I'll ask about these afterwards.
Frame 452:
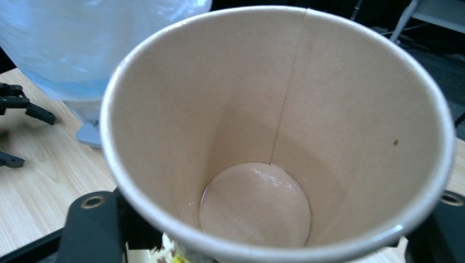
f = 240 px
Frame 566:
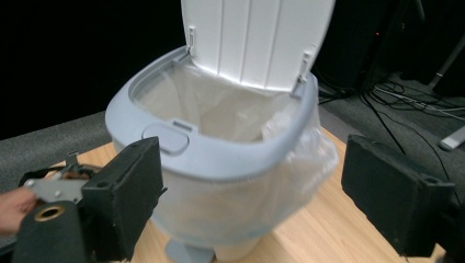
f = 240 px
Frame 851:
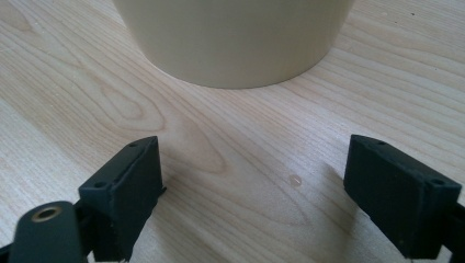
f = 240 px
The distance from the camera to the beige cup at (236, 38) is 3.8 in.
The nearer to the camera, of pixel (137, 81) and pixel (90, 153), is pixel (90, 153).
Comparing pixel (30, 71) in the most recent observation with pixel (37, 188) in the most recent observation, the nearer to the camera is pixel (37, 188) in the most recent observation.
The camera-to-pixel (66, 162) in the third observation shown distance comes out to 4.2 in.
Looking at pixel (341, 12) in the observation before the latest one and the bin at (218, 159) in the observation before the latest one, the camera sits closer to the bin at (218, 159) in the observation before the latest one.
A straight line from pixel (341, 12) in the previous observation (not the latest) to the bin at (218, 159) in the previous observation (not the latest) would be 62.8 in long.
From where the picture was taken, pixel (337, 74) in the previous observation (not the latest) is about 64.9 in away.
